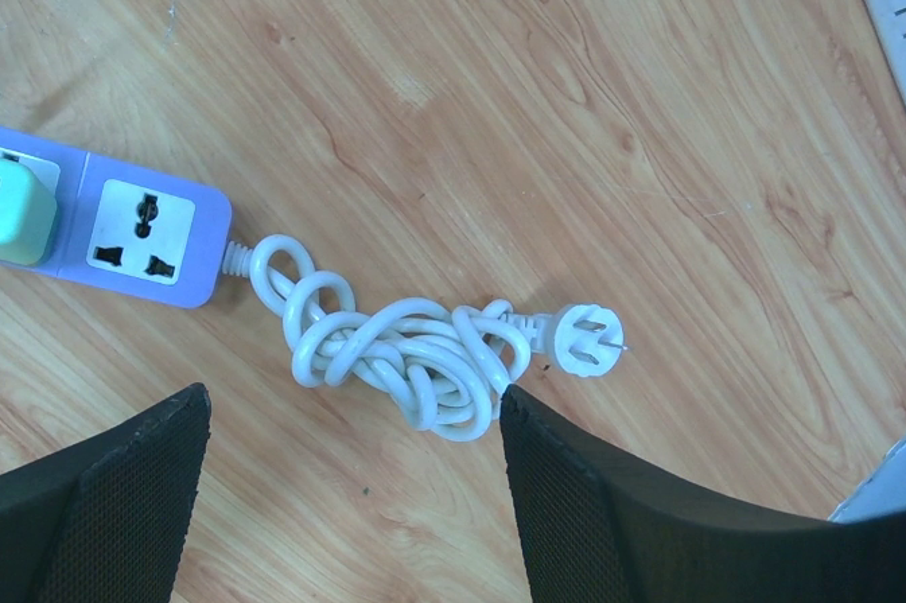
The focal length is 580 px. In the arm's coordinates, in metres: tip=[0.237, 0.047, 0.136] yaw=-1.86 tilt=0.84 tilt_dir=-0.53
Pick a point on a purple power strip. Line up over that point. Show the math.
Purple power strip: at (86, 168)
Going straight down, the gripper lands at: (309, 357)
Offset right in the image ~ -0.082 m
Offset up in the image ~ 0.072 m
Image right, in the arm's axes = (cos(yaw), sin(yaw)) = (cos(-1.86), sin(-1.86)) = (-0.285, -0.958)
Image up, in the arm's axes = (-sin(yaw), cos(yaw)) = (0.958, -0.285)
Move = offset right * image right + offset up * image up = -0.082 * (-0.285, -0.958) + 0.072 * (0.958, -0.285) = (0.092, 0.058) m
New position = tip + move = (0.237, 0.047) + (0.092, 0.058) = (0.329, 0.105) m
Length of the move = sqrt(0.092**2 + 0.058**2) = 0.109 m
Lined up to begin with (within 0.02 m)? 0.109 >= 0.02, so no
